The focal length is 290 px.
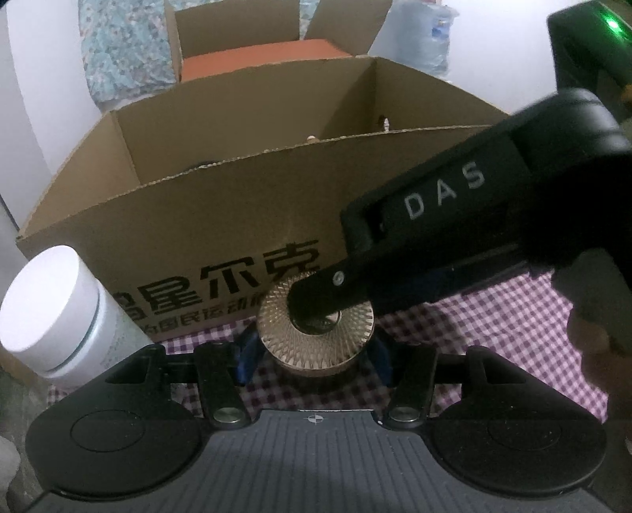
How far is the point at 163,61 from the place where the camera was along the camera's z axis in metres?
0.954

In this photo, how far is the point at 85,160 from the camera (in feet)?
0.553

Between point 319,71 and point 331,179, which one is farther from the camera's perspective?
point 319,71

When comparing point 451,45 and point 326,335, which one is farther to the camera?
point 451,45

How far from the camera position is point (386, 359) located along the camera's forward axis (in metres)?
0.102

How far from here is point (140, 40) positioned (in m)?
0.837

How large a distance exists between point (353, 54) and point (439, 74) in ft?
2.790

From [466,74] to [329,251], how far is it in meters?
1.979

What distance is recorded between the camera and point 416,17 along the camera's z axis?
0.970 m

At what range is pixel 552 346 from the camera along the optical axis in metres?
0.162

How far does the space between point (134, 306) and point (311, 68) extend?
0.289 meters

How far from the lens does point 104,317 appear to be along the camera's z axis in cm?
9.3

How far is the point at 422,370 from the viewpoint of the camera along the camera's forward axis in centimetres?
8.2

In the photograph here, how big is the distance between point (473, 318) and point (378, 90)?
0.907ft

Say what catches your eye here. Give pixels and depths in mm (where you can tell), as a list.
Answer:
- orange box (257, 59): 570 mm
- ribbed gold lid (316, 336): 125 mm
- white bottle (59, 312)
- cardboard box (237, 205): 127 mm

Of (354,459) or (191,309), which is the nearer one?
(354,459)

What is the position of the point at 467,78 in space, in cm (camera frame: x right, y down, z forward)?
(96.8, -117.1, 146.9)

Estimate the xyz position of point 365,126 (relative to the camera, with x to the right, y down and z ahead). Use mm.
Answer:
(61, -170, 349)
